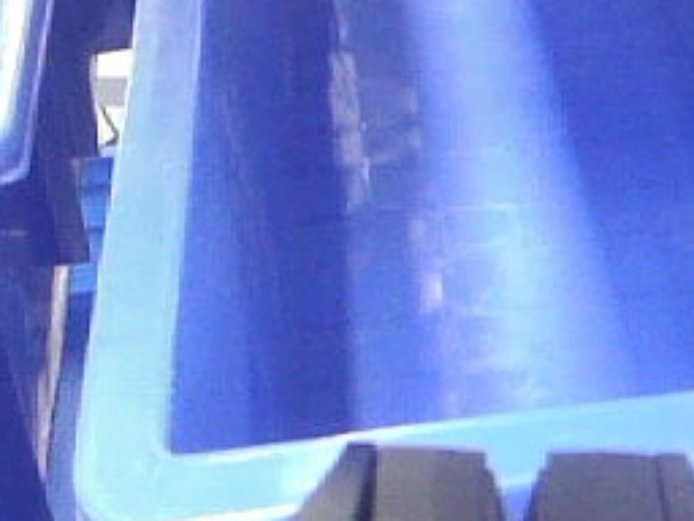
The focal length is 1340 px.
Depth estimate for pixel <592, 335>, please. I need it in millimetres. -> 490
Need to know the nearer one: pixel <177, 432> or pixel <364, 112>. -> pixel <177, 432>
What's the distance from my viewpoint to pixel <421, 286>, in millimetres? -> 517
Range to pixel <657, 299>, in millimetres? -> 501
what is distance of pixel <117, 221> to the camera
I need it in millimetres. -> 305
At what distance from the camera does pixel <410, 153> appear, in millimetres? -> 579
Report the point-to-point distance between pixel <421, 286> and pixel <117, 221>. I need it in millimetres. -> 227
